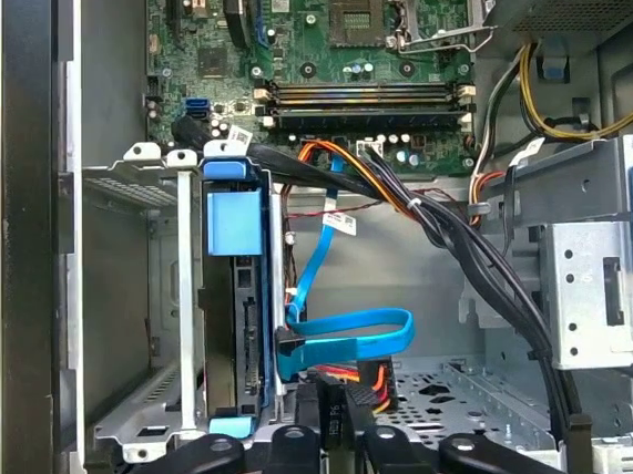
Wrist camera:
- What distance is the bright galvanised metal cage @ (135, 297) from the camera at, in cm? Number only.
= 29.4
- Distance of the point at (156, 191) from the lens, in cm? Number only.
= 25.0
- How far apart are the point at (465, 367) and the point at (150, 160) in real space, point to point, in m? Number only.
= 0.273
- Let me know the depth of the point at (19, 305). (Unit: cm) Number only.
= 15.9
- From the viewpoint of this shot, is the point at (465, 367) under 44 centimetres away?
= Yep
